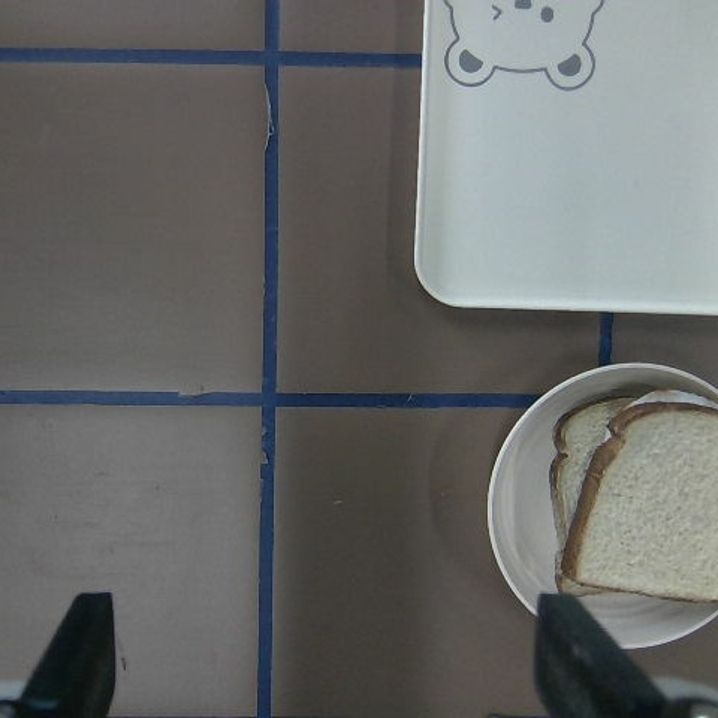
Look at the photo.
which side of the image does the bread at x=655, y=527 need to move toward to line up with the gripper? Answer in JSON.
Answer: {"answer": "left"}
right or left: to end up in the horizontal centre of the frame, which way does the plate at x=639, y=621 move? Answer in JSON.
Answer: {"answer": "left"}
